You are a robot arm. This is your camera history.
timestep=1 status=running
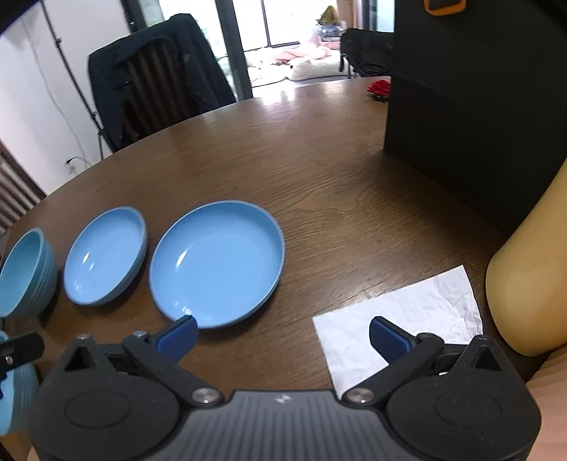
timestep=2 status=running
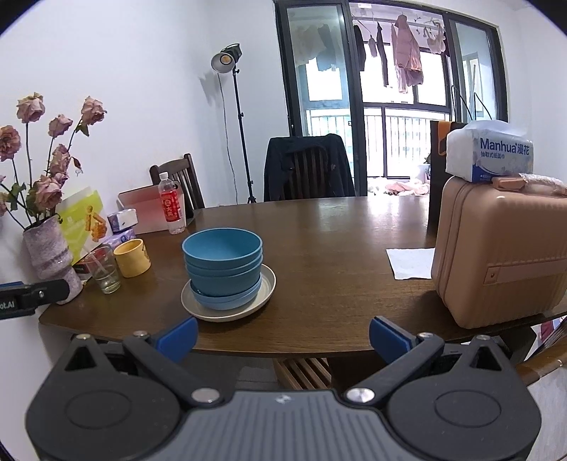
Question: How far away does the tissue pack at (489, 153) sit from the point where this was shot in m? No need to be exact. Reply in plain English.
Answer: From where the picture was taken, the tissue pack at (489, 153) is about 0.26 m away.

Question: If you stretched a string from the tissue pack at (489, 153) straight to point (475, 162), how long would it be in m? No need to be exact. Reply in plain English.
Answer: The distance of the tissue pack at (489, 153) from point (475, 162) is about 0.03 m.

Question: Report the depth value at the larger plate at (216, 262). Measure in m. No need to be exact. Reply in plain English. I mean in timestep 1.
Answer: The camera sees the larger plate at (216, 262) at a depth of 0.29 m.

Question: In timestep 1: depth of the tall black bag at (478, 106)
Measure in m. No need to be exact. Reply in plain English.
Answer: The tall black bag at (478, 106) has a depth from the camera of 0.19 m.

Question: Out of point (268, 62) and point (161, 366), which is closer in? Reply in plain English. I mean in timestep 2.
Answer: In the depth comparison of point (268, 62) and point (161, 366), the closer one is point (161, 366).

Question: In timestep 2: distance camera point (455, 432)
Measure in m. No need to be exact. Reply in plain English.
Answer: The distance between the lens and point (455, 432) is 0.04 m.

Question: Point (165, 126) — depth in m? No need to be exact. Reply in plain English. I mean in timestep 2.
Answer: Point (165, 126) appears at a camera distance of 1.27 m.

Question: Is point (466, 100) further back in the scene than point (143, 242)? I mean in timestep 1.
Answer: nope

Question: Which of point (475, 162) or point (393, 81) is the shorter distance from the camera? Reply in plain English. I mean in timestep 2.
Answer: Point (475, 162) and point (393, 81) differ in depth, and the closer of them is point (475, 162).

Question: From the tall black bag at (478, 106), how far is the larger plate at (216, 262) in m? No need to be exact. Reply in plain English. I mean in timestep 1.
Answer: The tall black bag at (478, 106) and the larger plate at (216, 262) are 0.34 m apart.

